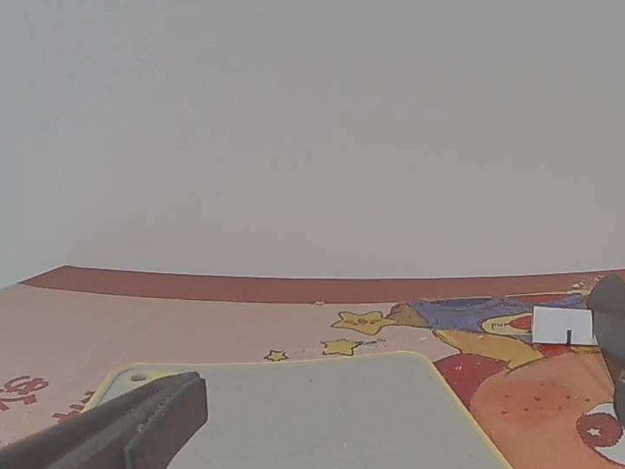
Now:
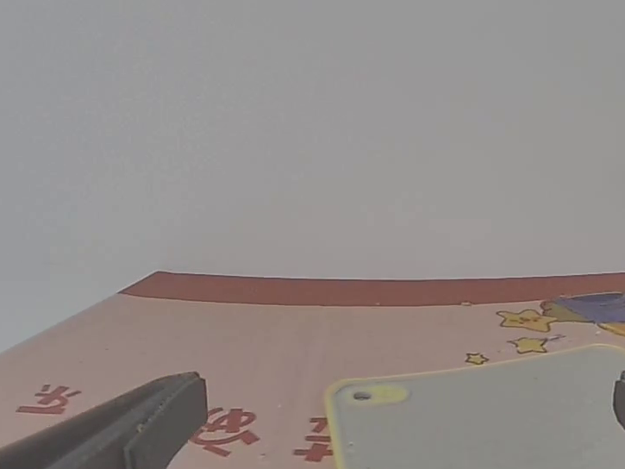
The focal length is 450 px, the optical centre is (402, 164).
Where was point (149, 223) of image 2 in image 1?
[57, 221]
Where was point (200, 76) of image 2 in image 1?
[97, 84]
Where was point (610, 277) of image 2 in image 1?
[493, 280]
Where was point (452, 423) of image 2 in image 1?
hidden
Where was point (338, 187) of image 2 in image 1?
[216, 187]
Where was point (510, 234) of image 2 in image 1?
[385, 234]
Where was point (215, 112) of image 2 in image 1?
[109, 117]
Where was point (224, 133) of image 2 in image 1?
[117, 136]
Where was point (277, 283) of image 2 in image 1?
[160, 278]
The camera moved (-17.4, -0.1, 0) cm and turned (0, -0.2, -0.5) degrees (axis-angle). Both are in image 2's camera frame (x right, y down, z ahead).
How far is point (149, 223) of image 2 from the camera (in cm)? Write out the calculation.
Same point in image 1: (57, 221)
Lens distortion: too large to triangulate
Depth: about 60.1 cm
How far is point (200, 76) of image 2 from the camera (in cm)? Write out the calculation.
Same point in image 1: (97, 84)
Lens distortion: too large to triangulate
Depth: about 59.9 cm
